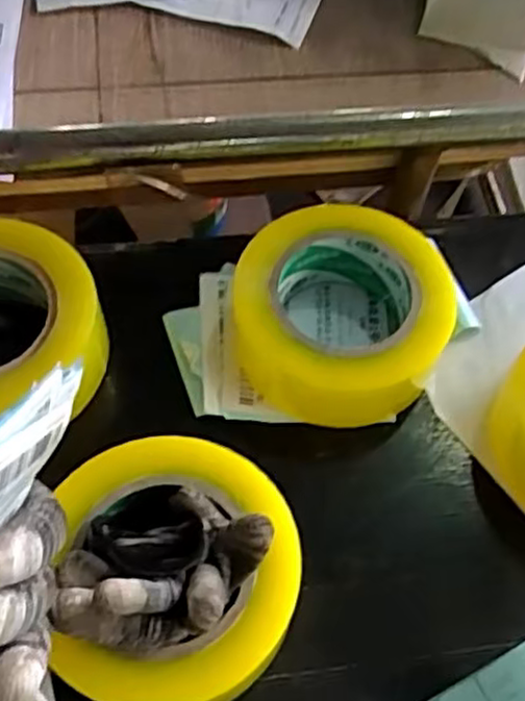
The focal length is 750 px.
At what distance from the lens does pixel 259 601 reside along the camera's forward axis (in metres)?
0.334

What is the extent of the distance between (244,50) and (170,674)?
390 millimetres

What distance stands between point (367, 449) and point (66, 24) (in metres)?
0.349

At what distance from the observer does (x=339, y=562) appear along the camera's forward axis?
1.265 ft

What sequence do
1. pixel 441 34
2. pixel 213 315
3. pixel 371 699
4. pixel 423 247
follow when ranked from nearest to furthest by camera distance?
pixel 371 699
pixel 423 247
pixel 213 315
pixel 441 34

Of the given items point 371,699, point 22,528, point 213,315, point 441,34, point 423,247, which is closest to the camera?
point 22,528

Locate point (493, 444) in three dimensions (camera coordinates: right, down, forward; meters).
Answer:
(0.126, 0.051, 0.405)

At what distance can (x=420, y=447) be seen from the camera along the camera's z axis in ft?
1.360

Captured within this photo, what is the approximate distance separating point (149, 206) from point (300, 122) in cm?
12.7

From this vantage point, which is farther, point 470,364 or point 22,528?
point 470,364

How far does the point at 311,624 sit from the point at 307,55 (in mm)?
366

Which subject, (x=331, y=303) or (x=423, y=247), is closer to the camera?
(x=423, y=247)

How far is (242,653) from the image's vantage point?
32.3 cm

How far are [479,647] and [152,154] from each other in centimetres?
31.7

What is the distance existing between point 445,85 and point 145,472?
326 millimetres

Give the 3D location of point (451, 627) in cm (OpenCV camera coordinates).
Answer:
(9.4, 13.8, 36.6)

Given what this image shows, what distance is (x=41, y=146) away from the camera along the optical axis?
43.0 cm

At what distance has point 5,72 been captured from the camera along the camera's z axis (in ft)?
1.602

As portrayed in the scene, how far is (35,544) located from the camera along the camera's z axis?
0.259 m

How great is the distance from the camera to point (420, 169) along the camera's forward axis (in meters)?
0.475

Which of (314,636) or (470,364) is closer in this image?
(314,636)

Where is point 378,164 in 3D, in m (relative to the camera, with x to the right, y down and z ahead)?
(0.074, -0.118, 0.481)

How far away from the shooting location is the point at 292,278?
1.457 ft
